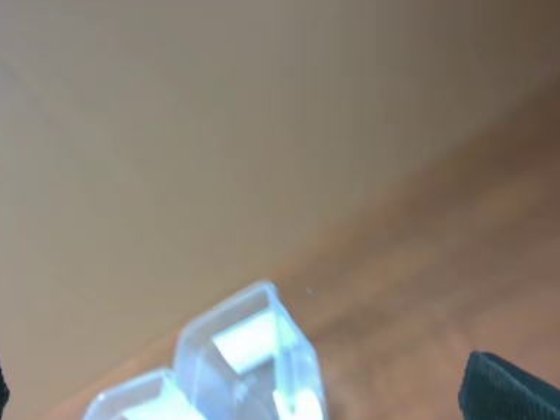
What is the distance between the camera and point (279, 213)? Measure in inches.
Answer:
Approx. 28.0 in.
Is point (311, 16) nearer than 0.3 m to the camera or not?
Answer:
No.
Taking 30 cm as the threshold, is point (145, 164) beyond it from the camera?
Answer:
Yes.
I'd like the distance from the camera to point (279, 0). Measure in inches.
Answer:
Approx. 22.9 in.
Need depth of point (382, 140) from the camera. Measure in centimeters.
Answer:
Approx. 68.6 cm.
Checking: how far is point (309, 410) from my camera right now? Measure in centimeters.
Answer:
Approx. 45.4 cm.
